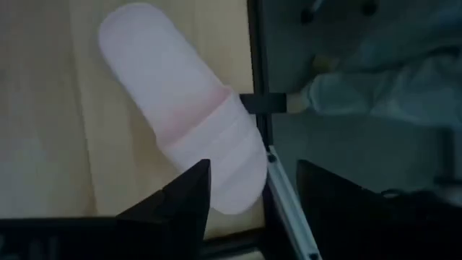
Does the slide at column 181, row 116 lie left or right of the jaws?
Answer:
Left
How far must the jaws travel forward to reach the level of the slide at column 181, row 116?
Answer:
~5.8 in
